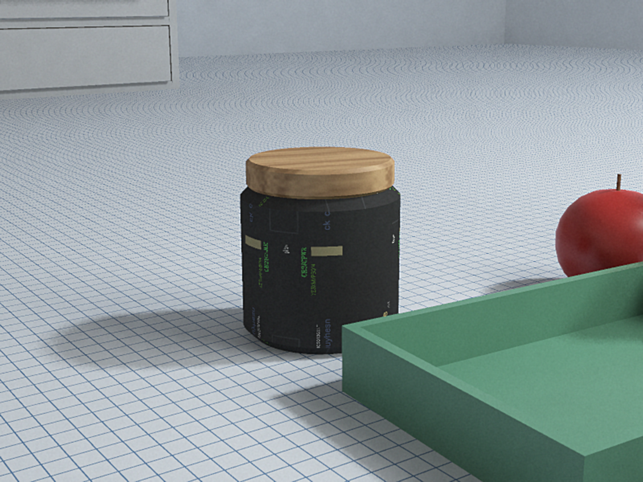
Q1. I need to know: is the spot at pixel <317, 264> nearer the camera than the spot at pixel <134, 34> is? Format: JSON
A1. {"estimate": true}

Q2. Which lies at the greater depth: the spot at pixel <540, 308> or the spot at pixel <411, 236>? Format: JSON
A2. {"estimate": "spot at pixel <411, 236>"}

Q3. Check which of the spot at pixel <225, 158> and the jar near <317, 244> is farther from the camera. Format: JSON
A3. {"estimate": "spot at pixel <225, 158>"}

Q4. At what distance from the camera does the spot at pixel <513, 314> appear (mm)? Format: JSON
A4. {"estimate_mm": 480}

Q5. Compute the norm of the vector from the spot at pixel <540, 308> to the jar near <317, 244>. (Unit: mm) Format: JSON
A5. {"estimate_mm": 125}

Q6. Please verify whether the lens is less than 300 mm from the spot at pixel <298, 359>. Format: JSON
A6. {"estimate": false}

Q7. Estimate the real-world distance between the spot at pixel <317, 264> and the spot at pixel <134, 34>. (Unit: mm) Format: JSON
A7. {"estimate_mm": 1508}

